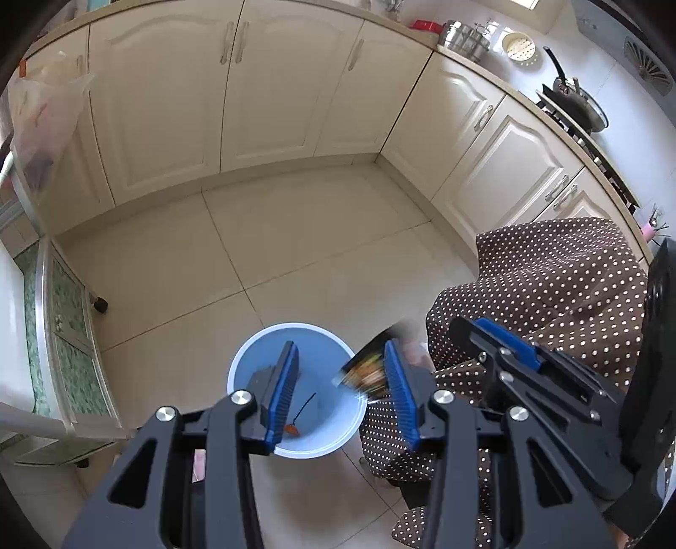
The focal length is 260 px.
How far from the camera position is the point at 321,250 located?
0.92 metres

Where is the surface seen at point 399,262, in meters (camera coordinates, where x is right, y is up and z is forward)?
(0.237, 0.077, 1.011)

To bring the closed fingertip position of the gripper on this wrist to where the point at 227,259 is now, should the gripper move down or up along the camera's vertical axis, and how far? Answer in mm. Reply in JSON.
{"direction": "up", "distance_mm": 103}

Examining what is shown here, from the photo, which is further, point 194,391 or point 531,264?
point 194,391

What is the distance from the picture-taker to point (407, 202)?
125.3cm

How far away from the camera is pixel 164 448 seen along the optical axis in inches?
1.97

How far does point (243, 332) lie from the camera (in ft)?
2.23

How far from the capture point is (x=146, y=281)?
642mm

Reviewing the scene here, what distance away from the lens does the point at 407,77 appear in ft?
2.87

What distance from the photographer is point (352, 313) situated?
82.3 centimetres

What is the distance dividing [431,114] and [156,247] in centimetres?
124.9

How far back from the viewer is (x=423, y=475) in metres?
0.28

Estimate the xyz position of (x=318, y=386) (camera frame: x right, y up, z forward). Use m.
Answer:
(-0.052, -0.255, 0.597)

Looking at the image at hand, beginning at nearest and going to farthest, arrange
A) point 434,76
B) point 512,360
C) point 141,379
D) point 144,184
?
1. point 512,360
2. point 141,379
3. point 144,184
4. point 434,76

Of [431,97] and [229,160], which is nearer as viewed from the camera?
[229,160]

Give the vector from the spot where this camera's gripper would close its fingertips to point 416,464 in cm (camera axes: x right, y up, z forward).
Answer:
(10.8, -22.3, 15.9)

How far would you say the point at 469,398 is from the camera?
23.9 centimetres

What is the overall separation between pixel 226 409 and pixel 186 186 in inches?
38.82

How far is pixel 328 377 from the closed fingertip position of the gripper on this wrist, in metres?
0.47

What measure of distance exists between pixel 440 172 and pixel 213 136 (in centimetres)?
96.5

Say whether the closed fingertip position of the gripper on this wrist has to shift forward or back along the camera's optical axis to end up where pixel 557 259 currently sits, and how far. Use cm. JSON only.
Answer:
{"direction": "forward", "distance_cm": 14.6}

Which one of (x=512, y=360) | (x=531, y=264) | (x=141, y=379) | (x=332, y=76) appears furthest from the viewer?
(x=332, y=76)

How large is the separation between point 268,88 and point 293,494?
3.880 ft

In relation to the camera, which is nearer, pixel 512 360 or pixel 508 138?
pixel 512 360

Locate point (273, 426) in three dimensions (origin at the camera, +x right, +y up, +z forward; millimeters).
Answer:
(-21, -47, 73)

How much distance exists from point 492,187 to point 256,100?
0.96 meters

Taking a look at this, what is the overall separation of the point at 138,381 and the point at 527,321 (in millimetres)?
831
